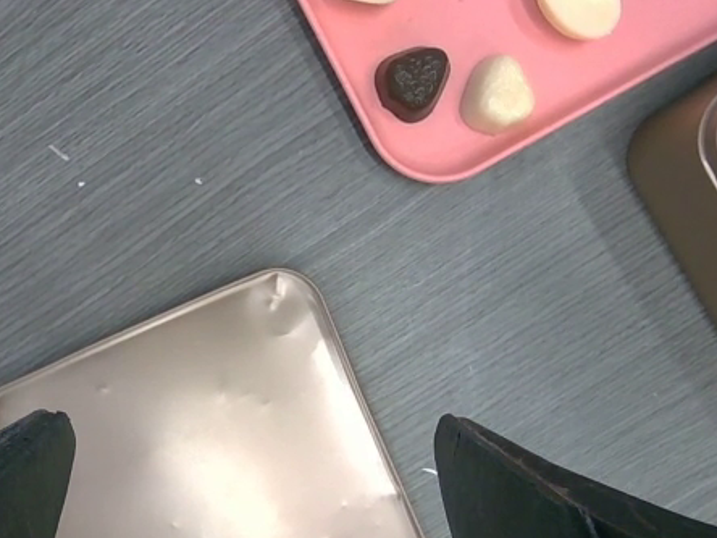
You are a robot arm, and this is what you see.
The distance from the fingertips to the dark chocolate at (x=414, y=75) is 19.3 centimetres.
